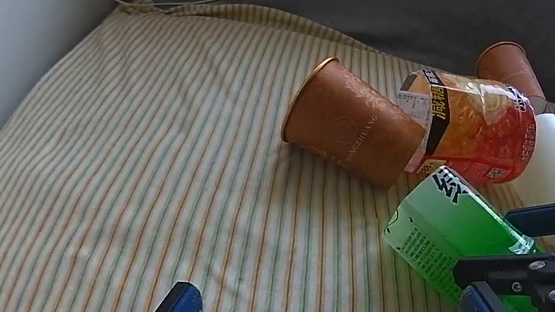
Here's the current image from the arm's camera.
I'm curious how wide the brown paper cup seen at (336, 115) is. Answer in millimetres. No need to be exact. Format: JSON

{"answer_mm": 56}

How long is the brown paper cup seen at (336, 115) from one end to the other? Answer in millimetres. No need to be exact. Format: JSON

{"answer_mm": 83}

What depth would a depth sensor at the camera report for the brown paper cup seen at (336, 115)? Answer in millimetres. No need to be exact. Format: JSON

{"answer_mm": 227}

